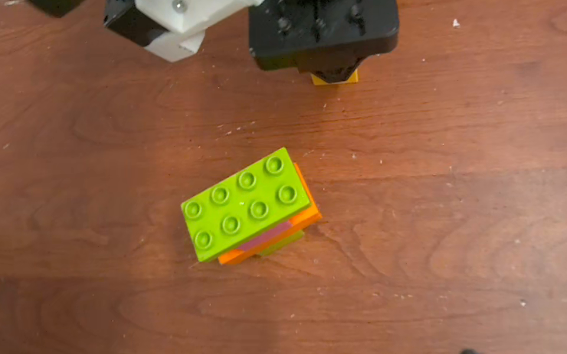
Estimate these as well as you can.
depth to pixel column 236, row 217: 20.6 cm
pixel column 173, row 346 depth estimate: 27.6 cm
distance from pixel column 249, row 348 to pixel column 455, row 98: 20.5 cm
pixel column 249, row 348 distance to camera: 26.3 cm
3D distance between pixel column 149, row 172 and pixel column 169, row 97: 5.7 cm
